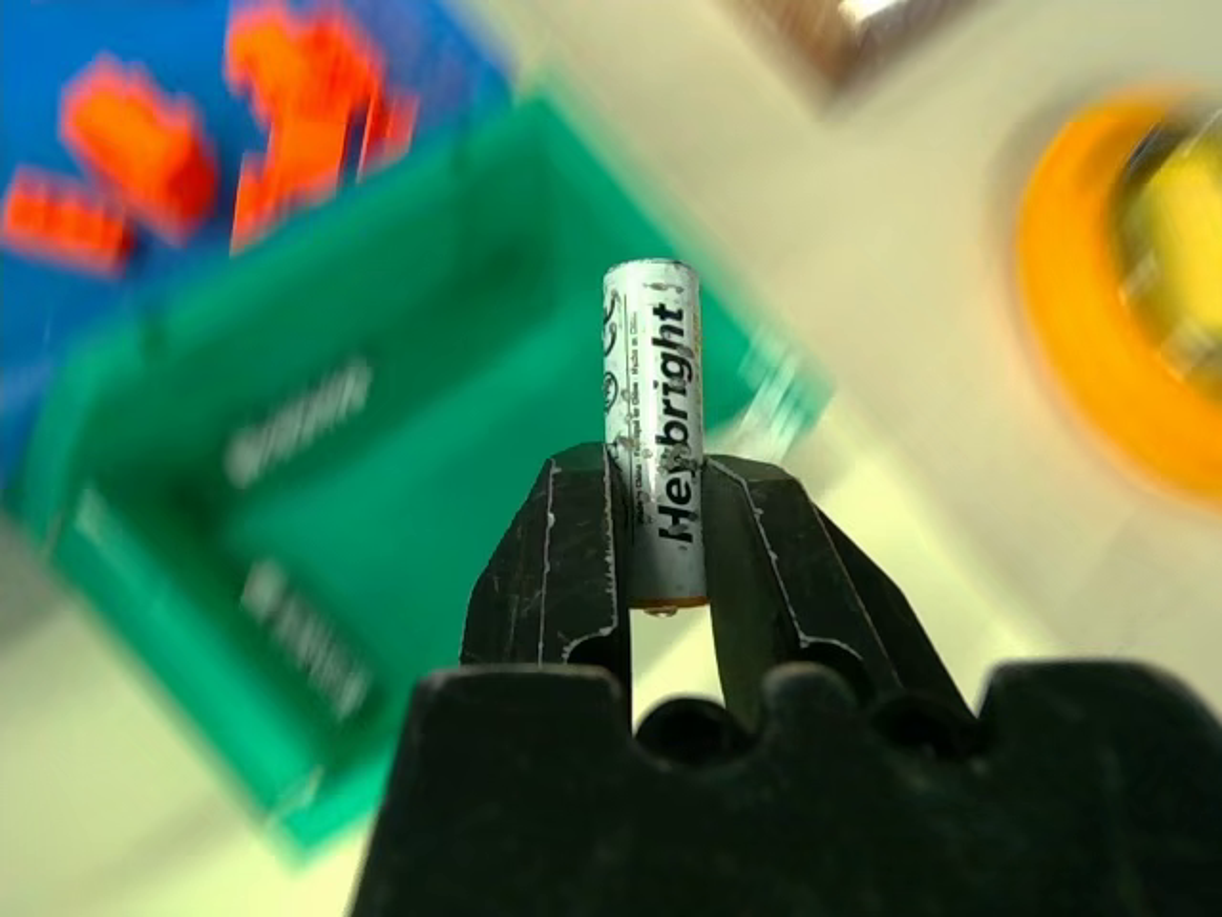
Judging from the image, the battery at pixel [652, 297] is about 0.053 metres long.
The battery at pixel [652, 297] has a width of 0.015 metres.
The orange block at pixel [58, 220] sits 0.216 metres from the camera.
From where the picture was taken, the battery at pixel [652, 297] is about 0.115 metres away.
